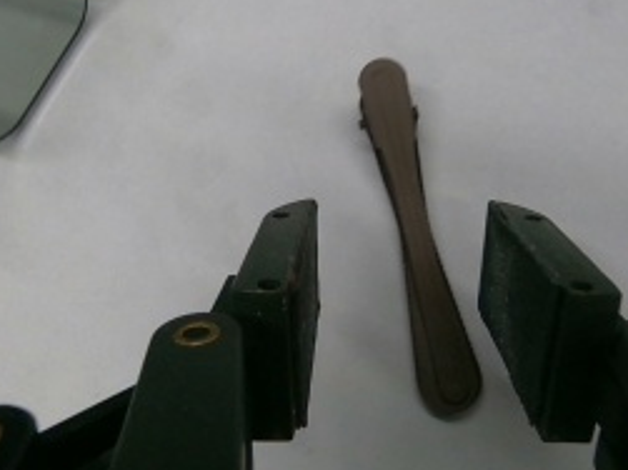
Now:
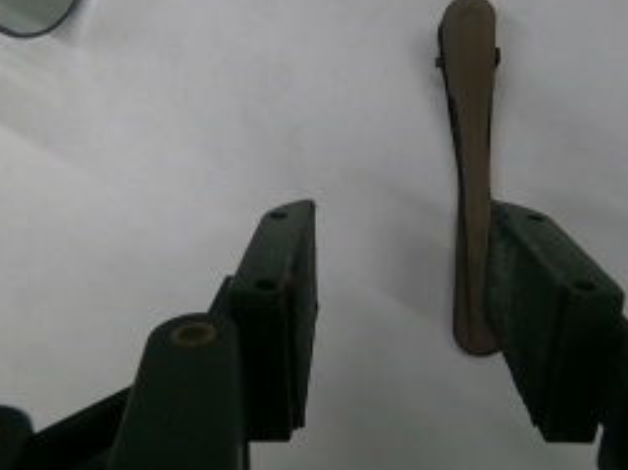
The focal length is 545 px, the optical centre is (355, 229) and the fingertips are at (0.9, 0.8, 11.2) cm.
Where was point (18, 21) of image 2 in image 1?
out of view
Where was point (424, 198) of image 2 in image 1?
[365, 253]
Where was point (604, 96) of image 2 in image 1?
[522, 138]
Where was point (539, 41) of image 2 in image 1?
[454, 101]
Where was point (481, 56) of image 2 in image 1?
[399, 110]
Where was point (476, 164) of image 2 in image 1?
[412, 202]
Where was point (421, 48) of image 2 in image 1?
[346, 121]
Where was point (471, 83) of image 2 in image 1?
[394, 133]
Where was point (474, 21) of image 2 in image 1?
[386, 79]
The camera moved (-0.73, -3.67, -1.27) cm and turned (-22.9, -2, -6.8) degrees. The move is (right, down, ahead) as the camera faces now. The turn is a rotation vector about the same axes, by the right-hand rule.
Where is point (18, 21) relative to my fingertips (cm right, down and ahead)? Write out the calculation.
Match in image 1: out of view, so can't triangulate
Estimated depth ≈ 12.9 cm
Right of the camera = (x - centre x) * depth / focal length = (18 - 355) * 12.9 / 545 = -8.0 cm
Down from the camera = (y - centre y) * depth / focal length = (21 - 229) * 12.9 / 545 = -4.9 cm
From the fingertips = (right, down, depth) - fingertips = (-8.0, -4.9, 12.9) - (0.9, 0.8, 11.2) = (-8.9, -5.7, 1.7) cm
If I closed now, would that point be between the fingertips? no
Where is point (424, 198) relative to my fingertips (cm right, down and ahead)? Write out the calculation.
Match in image 1: (365, 253)
Lens distortion: small
With the camera's turn undone = (365, 253) rotated by (22.9, 2, 6.8) degrees = (396, 29)
Shift in y = 29 - 198 = -169 px
Pixels from centre = 29 - 229 = -200 px
Depth = (focal length * move down - pixels from centre * move ahead) / shift = (545 * (-3.67) - (-200) * (-1.27)) / (-169) = (-2000.15 - 254) / (-169) = -2254.15 / (-169) = 13.3 cm
Right of the camera = (x - centre x) * depth / focal length = (424 - 355) * 13.3 / 545 = 1.7 cm
Down from the camera = (y - centre y) * depth / focal length = (198 - 229) * 13.3 / 545 = -0.8 cm
From the fingertips = (right, down, depth) - fingertips = (1.7, -0.8, 13.3) - (0.9, 0.8, 11.2) = (0.8, -1.6, 2.1) cm
If I closed now, would that point be between the fingertips? no
